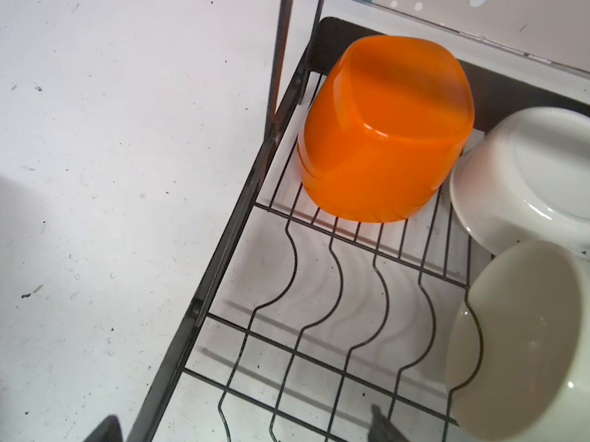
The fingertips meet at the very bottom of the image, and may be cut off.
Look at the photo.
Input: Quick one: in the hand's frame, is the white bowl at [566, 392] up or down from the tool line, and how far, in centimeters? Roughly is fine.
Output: down: 3
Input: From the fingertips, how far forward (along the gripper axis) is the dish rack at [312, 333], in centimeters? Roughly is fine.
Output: 13
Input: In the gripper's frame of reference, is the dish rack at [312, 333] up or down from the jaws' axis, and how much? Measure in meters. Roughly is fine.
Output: down: 0.08
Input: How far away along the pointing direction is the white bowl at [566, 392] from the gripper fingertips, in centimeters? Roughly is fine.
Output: 4
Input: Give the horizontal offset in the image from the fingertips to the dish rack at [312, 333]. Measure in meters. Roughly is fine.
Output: right: 0.05
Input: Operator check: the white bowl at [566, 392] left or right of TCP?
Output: right
